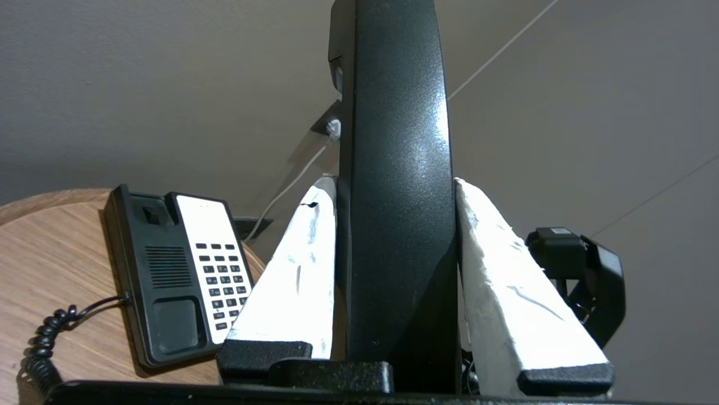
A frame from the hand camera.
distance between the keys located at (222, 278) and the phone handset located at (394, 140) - 417 mm.
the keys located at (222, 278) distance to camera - 461 mm.
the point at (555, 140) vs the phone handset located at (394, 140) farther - The point at (555, 140).
